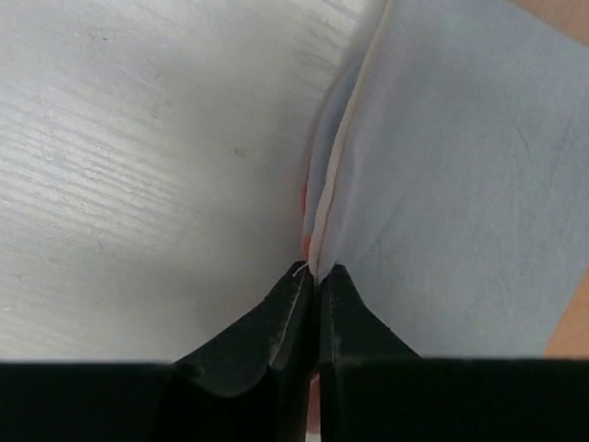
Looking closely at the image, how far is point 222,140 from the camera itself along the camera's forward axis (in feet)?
0.442

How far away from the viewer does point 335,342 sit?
87 millimetres

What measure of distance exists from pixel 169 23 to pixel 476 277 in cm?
11.0

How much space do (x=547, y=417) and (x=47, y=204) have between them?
13.1cm

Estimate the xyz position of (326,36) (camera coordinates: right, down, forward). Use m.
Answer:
(0.008, -0.046, 0.129)

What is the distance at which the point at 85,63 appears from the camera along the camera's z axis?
0.414ft

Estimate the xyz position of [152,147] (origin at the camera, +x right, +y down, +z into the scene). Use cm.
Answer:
(-3.5, -1.9, 13.4)

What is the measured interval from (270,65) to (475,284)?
0.288 ft

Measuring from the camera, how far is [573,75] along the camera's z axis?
135 millimetres

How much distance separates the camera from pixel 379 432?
31 millimetres

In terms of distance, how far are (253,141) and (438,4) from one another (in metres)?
0.059

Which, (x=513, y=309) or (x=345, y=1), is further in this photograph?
(x=513, y=309)

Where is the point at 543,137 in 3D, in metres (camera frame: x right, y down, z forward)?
(0.070, -0.024, 0.141)

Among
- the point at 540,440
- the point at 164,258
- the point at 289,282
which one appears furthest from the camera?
the point at 164,258

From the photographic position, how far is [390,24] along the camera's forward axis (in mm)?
129

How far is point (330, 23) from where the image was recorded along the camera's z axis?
0.420ft

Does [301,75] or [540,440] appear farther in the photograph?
[301,75]

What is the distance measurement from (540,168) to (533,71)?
2.8 centimetres

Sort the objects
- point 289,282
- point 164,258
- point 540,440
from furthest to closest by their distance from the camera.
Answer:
1. point 164,258
2. point 289,282
3. point 540,440

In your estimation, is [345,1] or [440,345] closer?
[345,1]

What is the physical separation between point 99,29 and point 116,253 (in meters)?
0.056

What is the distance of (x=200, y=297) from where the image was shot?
0.148 m

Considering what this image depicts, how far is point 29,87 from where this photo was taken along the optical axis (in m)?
0.127
